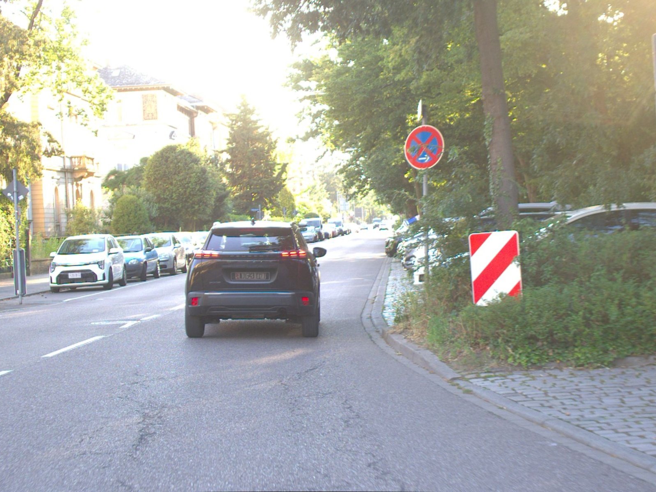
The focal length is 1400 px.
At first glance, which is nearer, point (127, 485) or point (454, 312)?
point (127, 485)

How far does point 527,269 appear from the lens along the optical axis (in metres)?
14.6

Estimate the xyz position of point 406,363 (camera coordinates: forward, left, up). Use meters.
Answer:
(15.25, -0.85, -1.26)

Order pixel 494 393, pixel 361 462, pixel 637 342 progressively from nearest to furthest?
1. pixel 361 462
2. pixel 494 393
3. pixel 637 342

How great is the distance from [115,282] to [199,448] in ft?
90.2

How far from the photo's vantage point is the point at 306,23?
16223mm

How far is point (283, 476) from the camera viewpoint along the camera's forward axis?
857 centimetres

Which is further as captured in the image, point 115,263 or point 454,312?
point 115,263

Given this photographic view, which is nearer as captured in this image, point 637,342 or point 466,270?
point 637,342

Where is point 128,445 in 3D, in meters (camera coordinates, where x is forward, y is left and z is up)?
(9.84, 1.40, -1.39)

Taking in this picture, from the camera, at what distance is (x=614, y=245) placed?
14989 mm

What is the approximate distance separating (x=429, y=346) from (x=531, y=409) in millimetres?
4329

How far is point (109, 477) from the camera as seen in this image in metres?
8.52

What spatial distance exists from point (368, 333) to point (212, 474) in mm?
11494

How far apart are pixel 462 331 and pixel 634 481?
23.1ft

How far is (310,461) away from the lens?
30.4 feet

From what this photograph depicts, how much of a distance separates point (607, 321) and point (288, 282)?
15.9ft

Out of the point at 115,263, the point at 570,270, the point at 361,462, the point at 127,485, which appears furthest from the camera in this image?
the point at 115,263

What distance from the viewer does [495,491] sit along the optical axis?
8.13m

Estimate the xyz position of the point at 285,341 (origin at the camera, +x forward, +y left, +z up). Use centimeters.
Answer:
(1841, 56, -125)

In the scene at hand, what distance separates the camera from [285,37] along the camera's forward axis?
58.6ft

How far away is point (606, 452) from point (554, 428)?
47.1 inches

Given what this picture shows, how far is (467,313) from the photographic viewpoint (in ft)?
53.6
